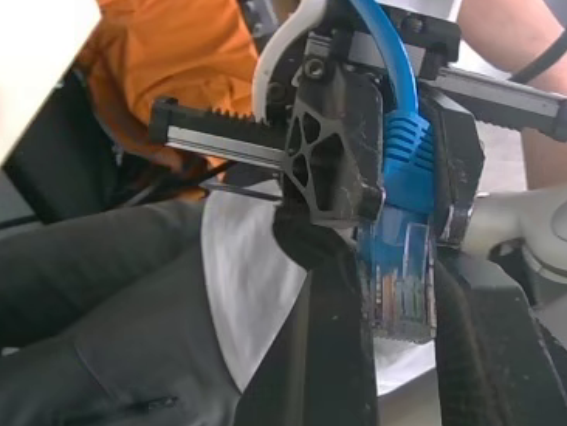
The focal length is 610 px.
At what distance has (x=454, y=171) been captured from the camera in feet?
0.361

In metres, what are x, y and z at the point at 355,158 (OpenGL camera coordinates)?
(0.013, 0.010, -0.109)

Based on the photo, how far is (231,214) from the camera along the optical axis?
76.3cm

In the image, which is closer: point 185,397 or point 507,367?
point 507,367

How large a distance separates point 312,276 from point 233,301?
65.0cm

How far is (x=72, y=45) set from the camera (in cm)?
47.8

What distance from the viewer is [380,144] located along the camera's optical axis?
11.3 centimetres

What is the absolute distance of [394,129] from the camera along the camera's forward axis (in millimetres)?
122

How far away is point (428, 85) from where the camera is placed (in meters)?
0.163

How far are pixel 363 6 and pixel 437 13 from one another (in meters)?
0.039

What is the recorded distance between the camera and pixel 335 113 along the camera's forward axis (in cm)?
12.7

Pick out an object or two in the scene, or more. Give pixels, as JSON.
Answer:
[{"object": "blue cable", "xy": [394, 171]}]

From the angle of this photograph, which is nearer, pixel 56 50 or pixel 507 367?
pixel 507 367

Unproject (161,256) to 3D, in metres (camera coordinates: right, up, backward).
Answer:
(-0.158, -0.057, -0.823)

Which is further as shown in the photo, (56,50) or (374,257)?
(56,50)

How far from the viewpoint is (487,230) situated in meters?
0.293

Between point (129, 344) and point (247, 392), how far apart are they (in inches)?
27.29
